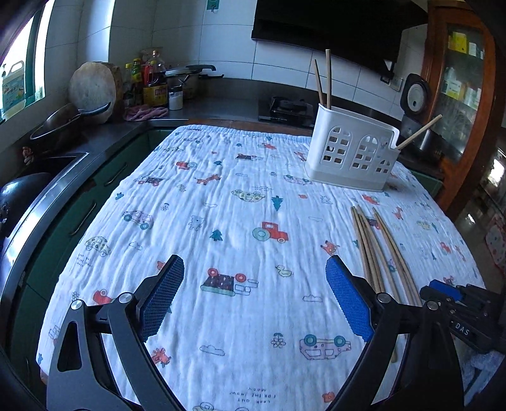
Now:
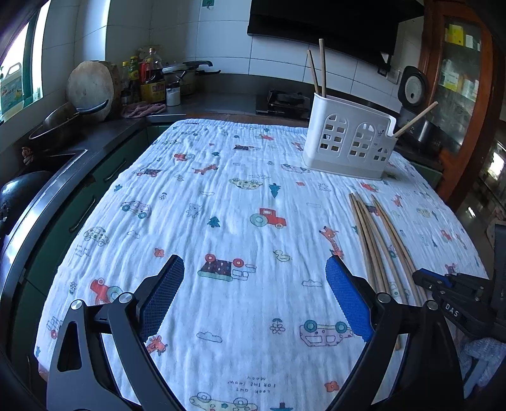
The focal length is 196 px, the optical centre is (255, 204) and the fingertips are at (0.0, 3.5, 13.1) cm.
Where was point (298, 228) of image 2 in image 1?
[300, 242]
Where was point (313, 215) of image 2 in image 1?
[315, 229]
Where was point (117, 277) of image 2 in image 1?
[119, 289]
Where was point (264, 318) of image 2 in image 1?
[265, 332]
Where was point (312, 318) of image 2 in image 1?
[312, 332]
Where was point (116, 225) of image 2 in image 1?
[118, 235]
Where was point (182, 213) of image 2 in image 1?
[184, 225]
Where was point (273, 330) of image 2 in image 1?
[274, 344]
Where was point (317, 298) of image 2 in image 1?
[317, 313]
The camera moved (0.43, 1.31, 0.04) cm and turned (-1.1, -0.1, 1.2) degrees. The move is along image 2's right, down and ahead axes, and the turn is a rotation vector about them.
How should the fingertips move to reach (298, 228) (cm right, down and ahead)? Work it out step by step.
Match in image 1: (300, 242)
Lens distortion: small
Without the rotation = (300, 242) rotated by (1.1, 0.1, -1.2) degrees = (301, 237)
Disparity in y = 237 - 228 = 9 px, too small to triangulate
Estimated depth ≈ 24.3 cm
Right of the camera ≈ 5.5 cm
Down from the camera ≈ 3.0 cm
From the fingertips = (right, down, depth) - fingertips = (5.5, 3.0, 24.3) - (0.0, 3.5, 13.1) = (5.5, -0.5, 11.2) cm
If I closed now, would that point be between the fingertips? no
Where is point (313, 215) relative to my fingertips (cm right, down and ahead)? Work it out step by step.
Match in image 1: (315, 229)
Lens distortion: small
Without the rotation = (315, 229) rotated by (1.1, 0.1, -1.2) degrees = (316, 224)
Disparity in y = 224 - 215 = 9 px, too small to triangulate
Estimated depth ≈ 26.5 cm
Right of the camera ≈ 8.2 cm
Down from the camera ≈ 1.5 cm
From the fingertips = (right, down, depth) - fingertips = (8.2, 1.5, 26.5) - (0.0, 3.5, 13.1) = (8.2, -2.0, 13.4) cm
If I closed now, would that point be between the fingertips? no
